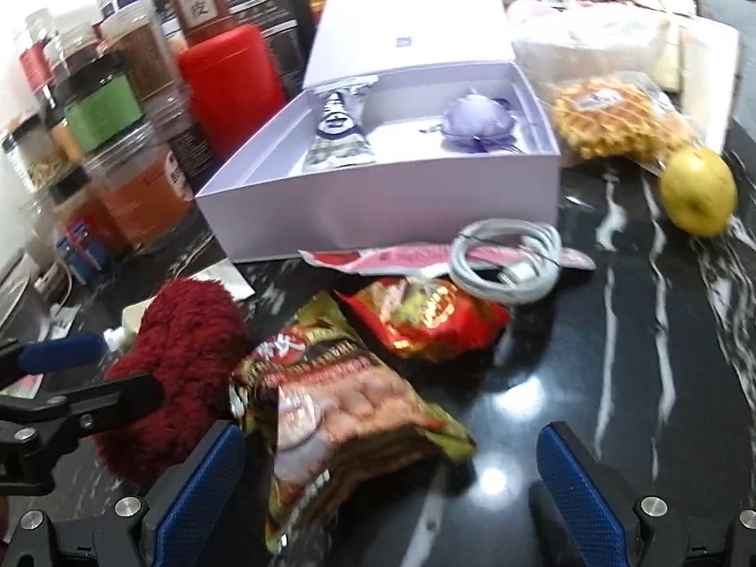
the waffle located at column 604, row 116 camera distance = 23.0 centimeters
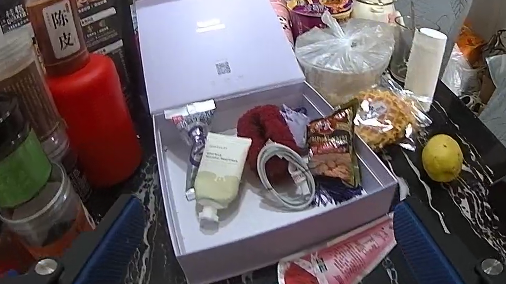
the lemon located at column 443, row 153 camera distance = 34.0 centimeters
